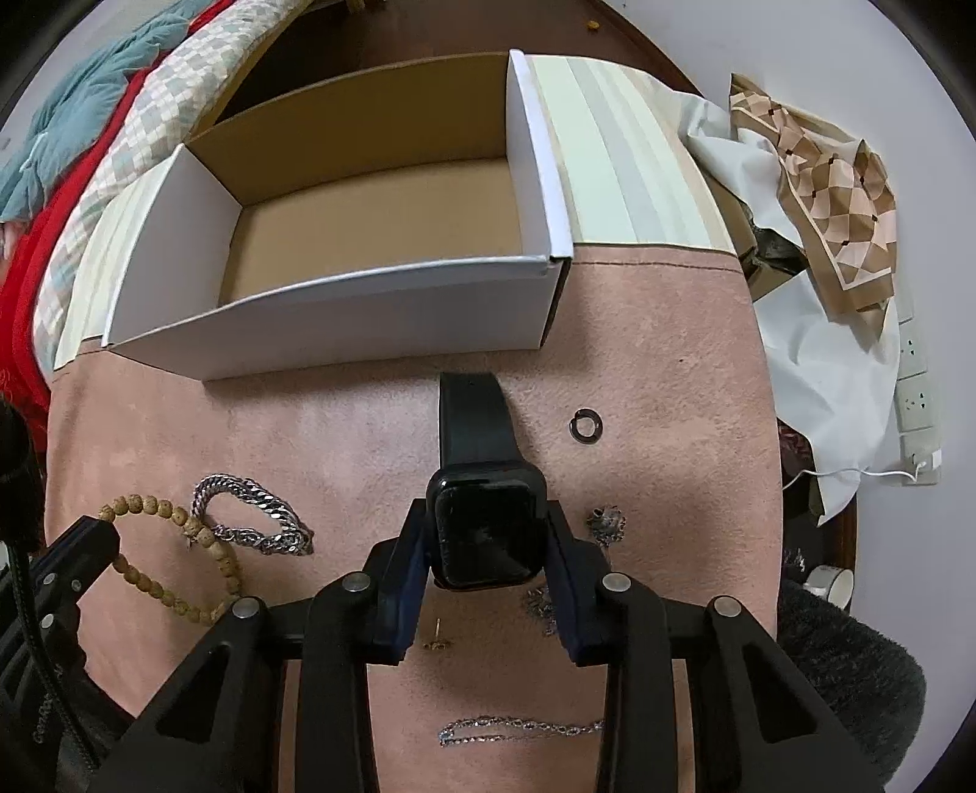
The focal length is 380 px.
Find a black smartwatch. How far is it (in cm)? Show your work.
Pixel: (486, 496)
Edge pixels: (430, 481), (545, 483)
Size in pixels = sqrt((545 - 430)^2 + (483 - 481)^2) = 115 px
Actual size: about 3.1 cm
Depth = focal length * actual size / size in pixels = 380 * 3.1 / 115 = 10.2 cm
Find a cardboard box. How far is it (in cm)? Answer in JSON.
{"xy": [377, 213], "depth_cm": 16.8}
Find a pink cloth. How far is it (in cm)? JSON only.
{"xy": [652, 342], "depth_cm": 15.2}
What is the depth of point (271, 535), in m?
0.147
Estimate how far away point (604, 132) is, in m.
0.174
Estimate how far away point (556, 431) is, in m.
0.149
